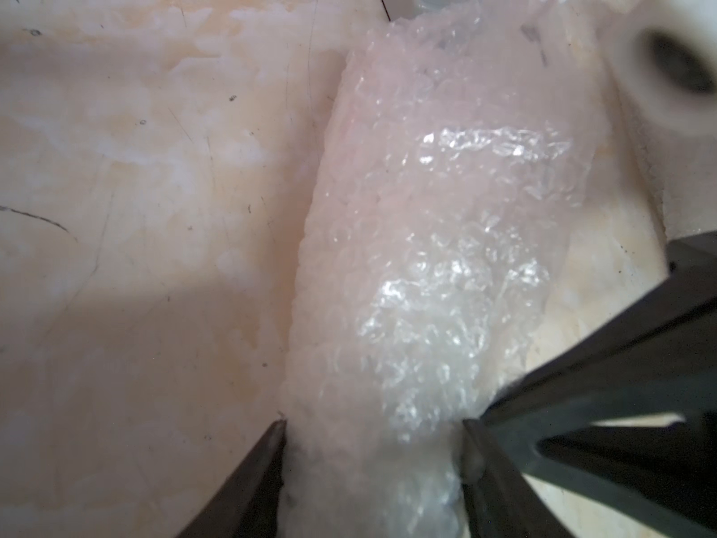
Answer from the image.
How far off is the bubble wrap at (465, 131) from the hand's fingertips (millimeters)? ~94 mm
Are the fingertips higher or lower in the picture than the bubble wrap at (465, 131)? lower
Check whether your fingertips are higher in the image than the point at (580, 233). no
